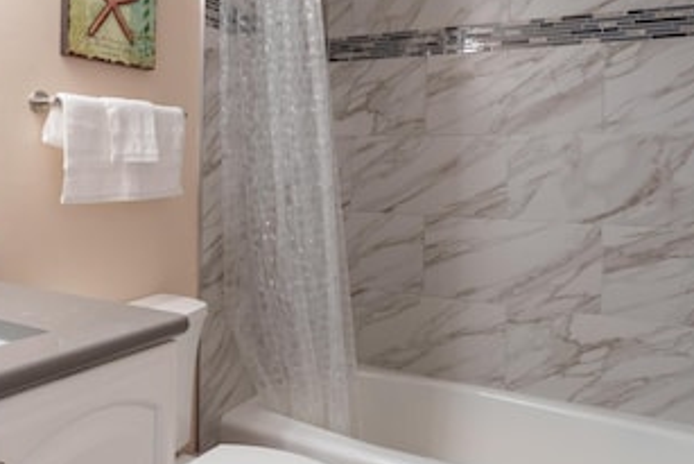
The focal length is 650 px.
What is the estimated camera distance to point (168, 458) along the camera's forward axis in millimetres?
1164

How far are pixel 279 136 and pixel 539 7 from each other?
1.15 m

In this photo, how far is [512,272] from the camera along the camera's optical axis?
2.62 metres

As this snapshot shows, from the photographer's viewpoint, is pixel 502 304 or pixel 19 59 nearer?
pixel 19 59

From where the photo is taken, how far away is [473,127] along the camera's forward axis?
2632 millimetres

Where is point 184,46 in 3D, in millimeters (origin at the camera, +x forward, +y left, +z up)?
(1959, 515, 586)

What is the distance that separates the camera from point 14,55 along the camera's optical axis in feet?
4.70

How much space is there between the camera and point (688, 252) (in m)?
2.41

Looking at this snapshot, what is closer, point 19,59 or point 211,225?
point 19,59

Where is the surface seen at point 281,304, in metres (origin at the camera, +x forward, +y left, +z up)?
(2.12, 0.22, -0.22)

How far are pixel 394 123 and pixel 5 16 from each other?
170 cm

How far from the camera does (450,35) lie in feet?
8.64

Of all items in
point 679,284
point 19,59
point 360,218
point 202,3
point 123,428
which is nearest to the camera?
point 123,428

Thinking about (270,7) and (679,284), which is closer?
(270,7)

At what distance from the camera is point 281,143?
2071 millimetres

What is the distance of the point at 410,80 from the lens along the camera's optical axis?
2723mm

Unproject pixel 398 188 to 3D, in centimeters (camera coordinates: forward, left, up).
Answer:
(279, -20, 19)

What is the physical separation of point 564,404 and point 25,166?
1920mm

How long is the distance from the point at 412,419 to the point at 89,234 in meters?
1.49

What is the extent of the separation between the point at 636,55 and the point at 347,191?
1207 mm

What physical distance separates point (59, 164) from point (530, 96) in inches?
68.6

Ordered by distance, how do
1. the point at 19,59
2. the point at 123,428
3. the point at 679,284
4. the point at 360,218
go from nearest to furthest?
the point at 123,428
the point at 19,59
the point at 679,284
the point at 360,218

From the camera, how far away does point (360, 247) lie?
2888 mm
